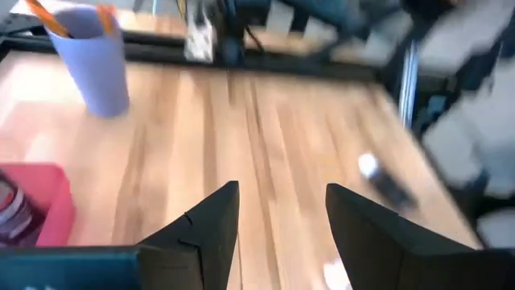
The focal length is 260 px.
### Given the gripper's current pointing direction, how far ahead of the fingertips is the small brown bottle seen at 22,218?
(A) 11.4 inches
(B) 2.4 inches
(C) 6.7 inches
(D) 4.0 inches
(D)

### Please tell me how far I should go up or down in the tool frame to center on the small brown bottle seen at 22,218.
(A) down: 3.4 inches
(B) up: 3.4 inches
(A)

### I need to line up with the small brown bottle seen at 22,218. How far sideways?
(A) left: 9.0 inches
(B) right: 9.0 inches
(A)

